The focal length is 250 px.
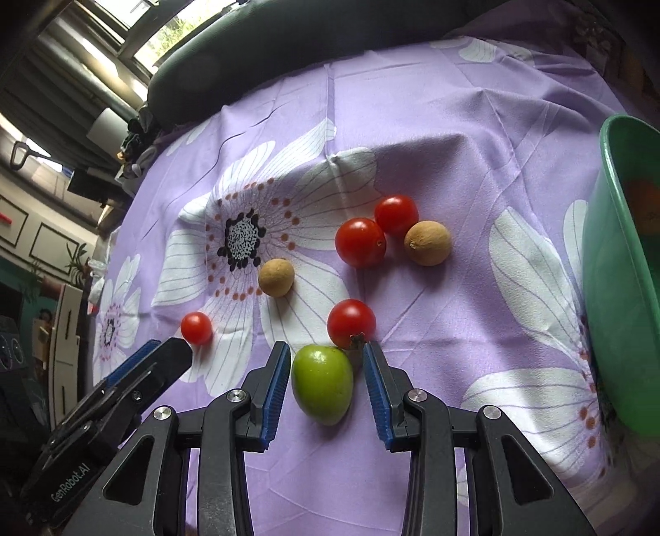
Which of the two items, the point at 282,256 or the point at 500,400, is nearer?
the point at 500,400

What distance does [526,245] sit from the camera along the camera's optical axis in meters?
0.096

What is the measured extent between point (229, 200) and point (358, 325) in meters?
0.157

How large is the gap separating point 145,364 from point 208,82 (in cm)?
57.9

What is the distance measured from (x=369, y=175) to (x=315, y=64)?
0.352m

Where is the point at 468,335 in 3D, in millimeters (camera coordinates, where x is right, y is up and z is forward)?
(72, -27, 116)

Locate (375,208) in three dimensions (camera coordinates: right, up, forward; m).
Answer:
(0.029, 0.046, 0.152)

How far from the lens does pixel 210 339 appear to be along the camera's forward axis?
0.195 metres

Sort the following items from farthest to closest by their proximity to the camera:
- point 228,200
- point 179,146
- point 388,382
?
point 179,146, point 228,200, point 388,382

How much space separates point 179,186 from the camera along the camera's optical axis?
1.057 feet

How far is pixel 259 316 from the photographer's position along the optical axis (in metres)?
0.183

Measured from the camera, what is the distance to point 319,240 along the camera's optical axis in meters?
0.182

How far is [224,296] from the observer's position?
0.669 feet

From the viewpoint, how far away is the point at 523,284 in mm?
92

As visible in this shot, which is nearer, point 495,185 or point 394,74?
point 495,185

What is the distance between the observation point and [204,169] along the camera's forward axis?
1.008ft

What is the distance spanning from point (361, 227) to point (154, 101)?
2.277 ft

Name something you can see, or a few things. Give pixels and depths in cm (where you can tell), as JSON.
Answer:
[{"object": "green bowl", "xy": [611, 289]}, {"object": "green fruit", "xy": [323, 384], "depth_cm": 11.6}]
